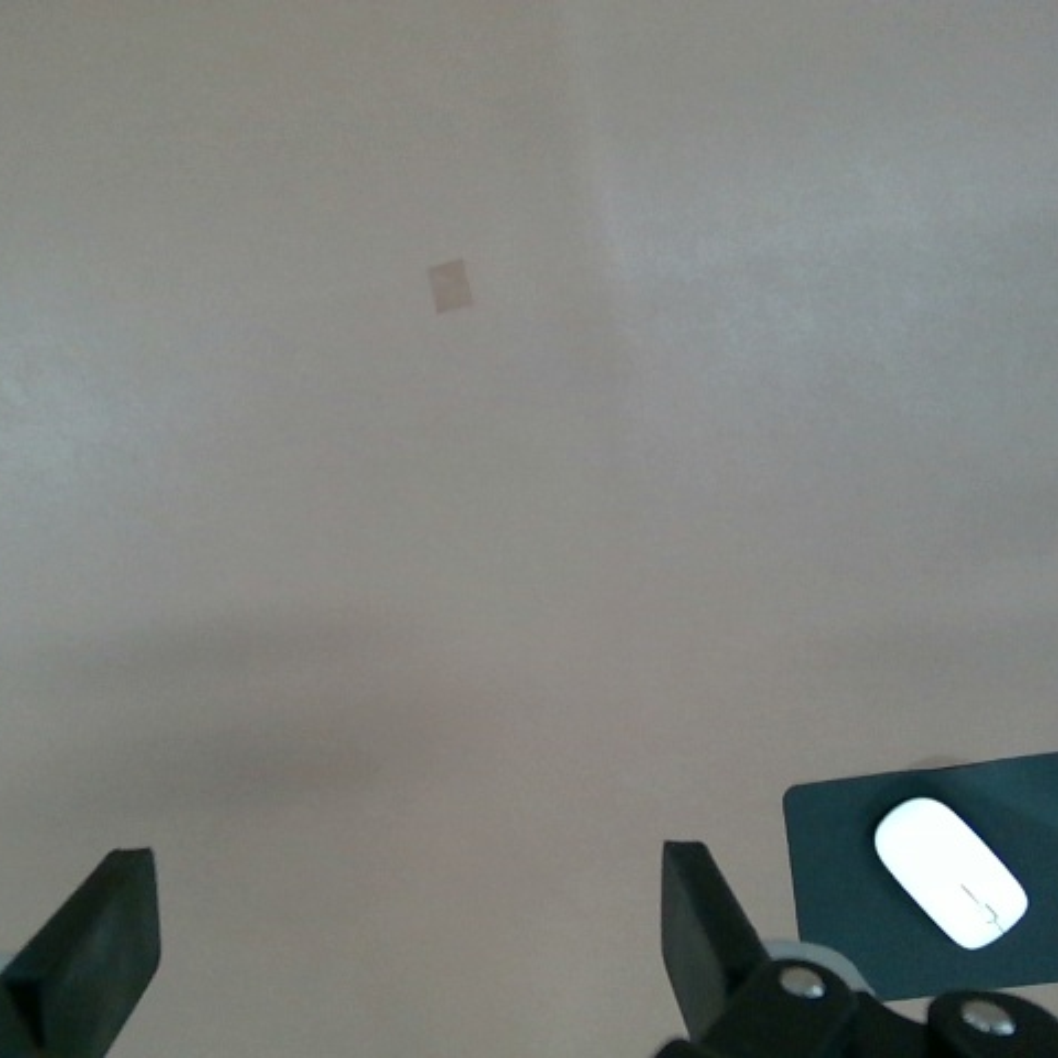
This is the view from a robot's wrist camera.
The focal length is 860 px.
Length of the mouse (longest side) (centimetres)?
10.9
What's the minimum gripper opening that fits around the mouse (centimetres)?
5.6
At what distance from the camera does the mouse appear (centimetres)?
54.2
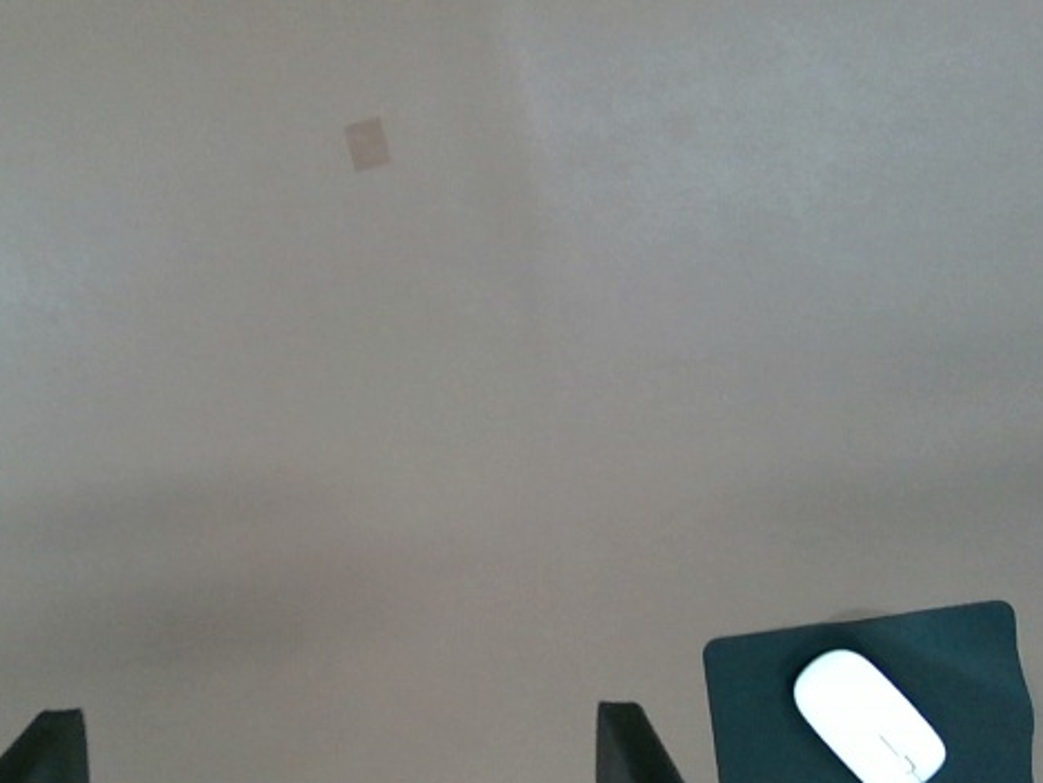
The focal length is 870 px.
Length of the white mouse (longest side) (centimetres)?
11.0
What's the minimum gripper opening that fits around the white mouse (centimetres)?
5.7
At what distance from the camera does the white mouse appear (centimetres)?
55.1
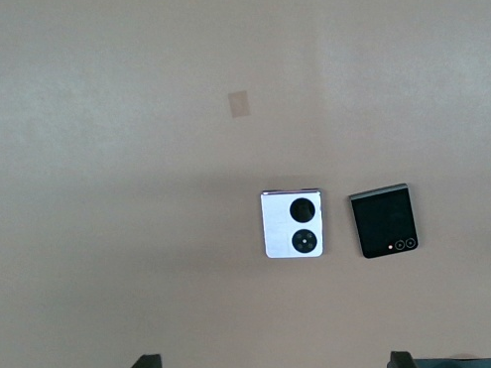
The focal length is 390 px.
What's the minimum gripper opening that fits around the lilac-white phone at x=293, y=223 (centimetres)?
7.5
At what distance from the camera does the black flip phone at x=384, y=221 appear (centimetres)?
47.4
